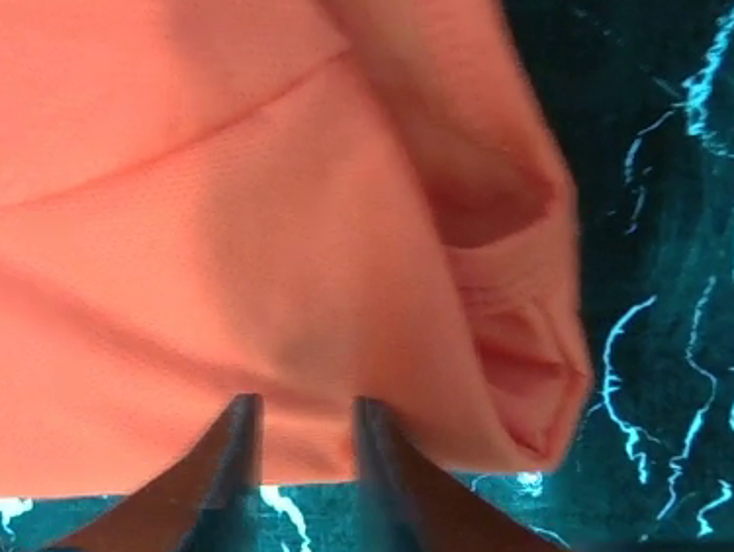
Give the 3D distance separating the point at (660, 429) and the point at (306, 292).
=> Estimated: 76mm.
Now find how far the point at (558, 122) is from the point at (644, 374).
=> They're about 52mm apart.
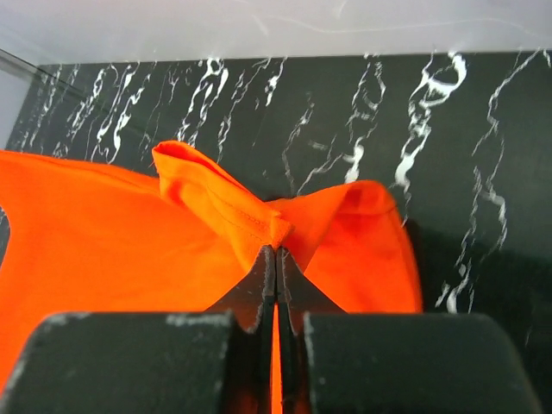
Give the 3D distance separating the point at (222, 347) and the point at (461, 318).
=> Estimated: 24mm.
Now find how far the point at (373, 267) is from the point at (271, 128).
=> They're about 140mm apart.
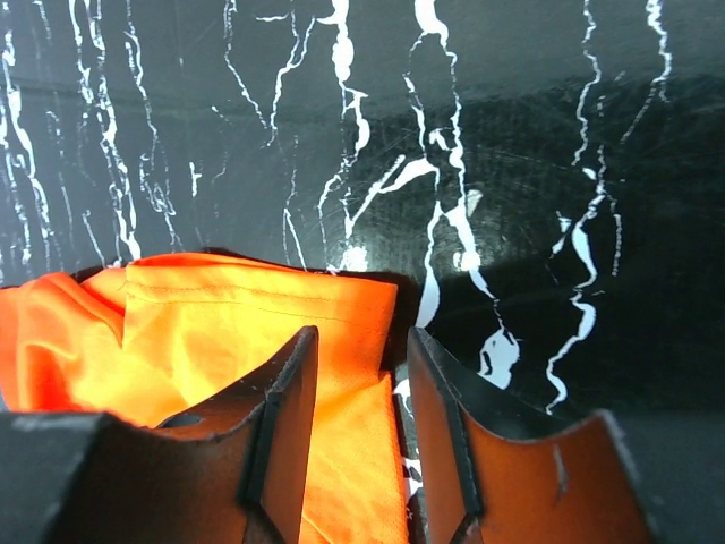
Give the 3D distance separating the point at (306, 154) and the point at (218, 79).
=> Estimated: 59mm.
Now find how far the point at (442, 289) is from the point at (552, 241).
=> They're about 37mm apart.
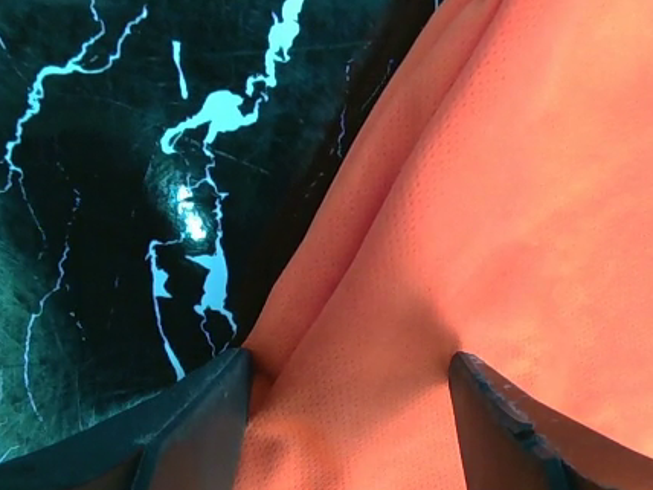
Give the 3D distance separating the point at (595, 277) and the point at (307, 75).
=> Estimated: 102mm.
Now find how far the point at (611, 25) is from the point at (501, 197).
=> They're about 51mm apart.
